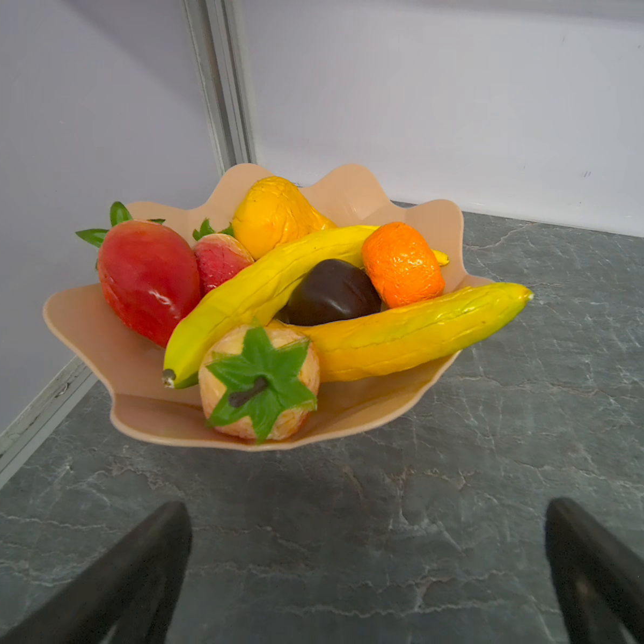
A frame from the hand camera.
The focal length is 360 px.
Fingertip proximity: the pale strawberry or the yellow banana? the pale strawberry
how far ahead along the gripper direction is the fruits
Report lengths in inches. approximately 5.7 inches
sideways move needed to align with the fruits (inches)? 1.8 inches left
